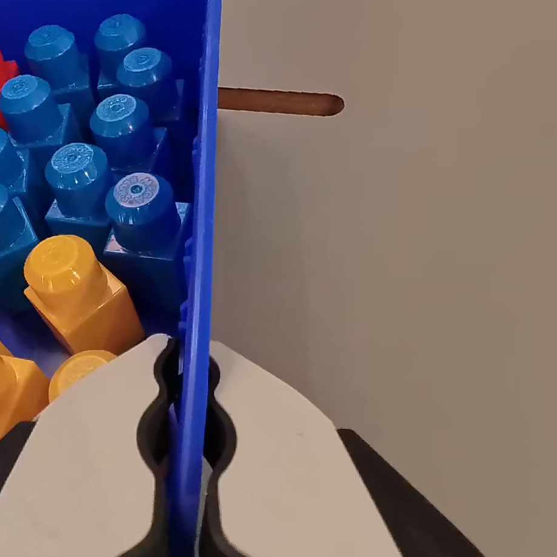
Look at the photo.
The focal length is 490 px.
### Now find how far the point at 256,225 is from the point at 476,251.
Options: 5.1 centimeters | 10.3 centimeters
10.3 centimeters

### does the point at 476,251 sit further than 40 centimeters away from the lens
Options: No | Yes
No

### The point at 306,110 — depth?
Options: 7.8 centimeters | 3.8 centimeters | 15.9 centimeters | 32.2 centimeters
32.2 centimeters

